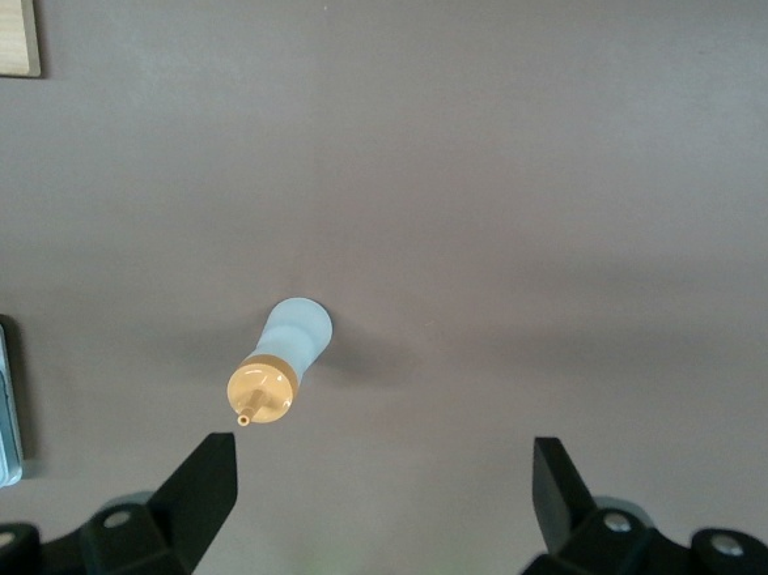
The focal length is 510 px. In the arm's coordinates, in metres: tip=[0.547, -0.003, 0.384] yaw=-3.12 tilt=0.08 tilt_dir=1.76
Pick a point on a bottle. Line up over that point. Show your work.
Bottle: pixel (263, 386)
Going straight down, the gripper lands at: (403, 249)
Error right in the image ≈ -0.112 m
Error up in the image ≈ -0.083 m
Image right, in the arm's axes = (cos(yaw), sin(yaw)) = (cos(-3.12), sin(-3.12)) = (-1.000, -0.022)
Image up, in the arm's axes = (-sin(yaw), cos(yaw)) = (0.022, -1.000)
Move = error right × image right + error up × image up = -0.112 × (-1.000, -0.022) + (-0.083) × (0.022, -1.000) = (0.110, 0.085) m
Goal = tip + move = (0.547, -0.003) + (0.110, 0.085) = (0.657, 0.082) m
Distance to move = √(0.110² + 0.085²) = 0.139 m
Lined up to begin with (within 0.02 m)? 0.139 ≥ 0.02, so no
